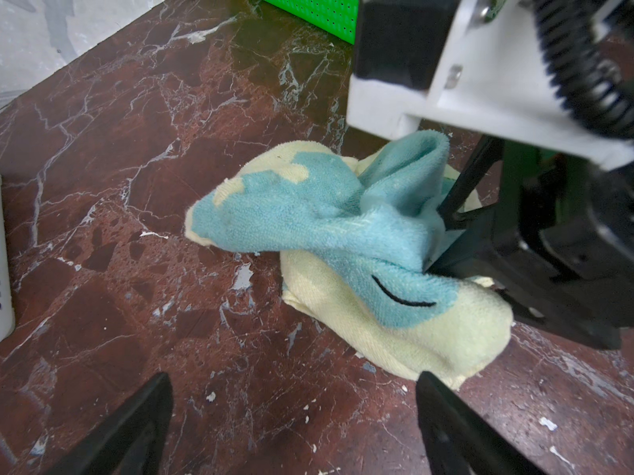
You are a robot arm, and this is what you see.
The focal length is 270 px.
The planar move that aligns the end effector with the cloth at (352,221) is 29 millimetres to the right and 36 millimetres up.
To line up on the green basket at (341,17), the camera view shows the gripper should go up.
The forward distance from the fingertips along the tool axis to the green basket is 256 millimetres.
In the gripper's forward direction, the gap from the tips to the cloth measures 56 millimetres.
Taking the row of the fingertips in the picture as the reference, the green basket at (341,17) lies above it.
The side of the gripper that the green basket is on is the right.
